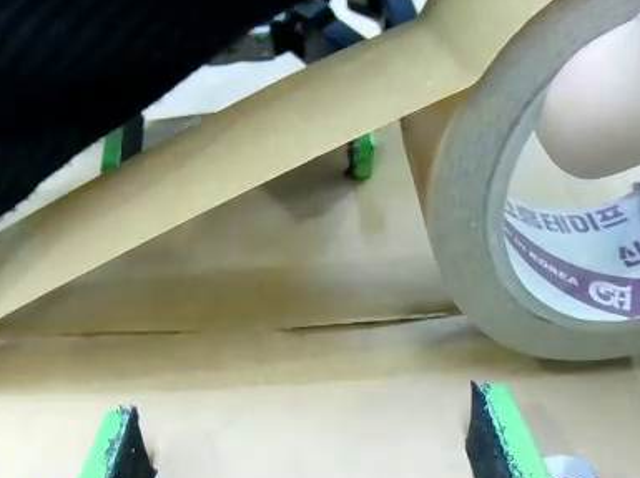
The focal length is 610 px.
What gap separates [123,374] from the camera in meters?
0.168

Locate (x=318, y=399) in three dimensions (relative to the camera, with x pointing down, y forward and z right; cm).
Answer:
(4.2, 15.6, 0.0)

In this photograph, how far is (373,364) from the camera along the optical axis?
16.4 cm

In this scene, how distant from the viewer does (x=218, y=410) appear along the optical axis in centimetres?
15.5

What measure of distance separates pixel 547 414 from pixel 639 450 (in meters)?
0.026

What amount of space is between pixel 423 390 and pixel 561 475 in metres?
0.054

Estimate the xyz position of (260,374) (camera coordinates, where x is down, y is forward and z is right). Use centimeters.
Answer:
(3.7, 16.4, -1.6)

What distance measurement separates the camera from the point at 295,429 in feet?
0.488

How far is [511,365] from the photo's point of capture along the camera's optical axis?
0.516ft

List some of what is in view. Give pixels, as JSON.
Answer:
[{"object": "tape roll", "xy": [580, 195]}]

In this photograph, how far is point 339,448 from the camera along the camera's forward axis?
5.63 inches

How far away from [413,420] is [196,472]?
0.056 m

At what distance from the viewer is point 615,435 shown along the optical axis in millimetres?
136

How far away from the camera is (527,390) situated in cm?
15.3

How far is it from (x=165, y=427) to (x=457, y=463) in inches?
3.00
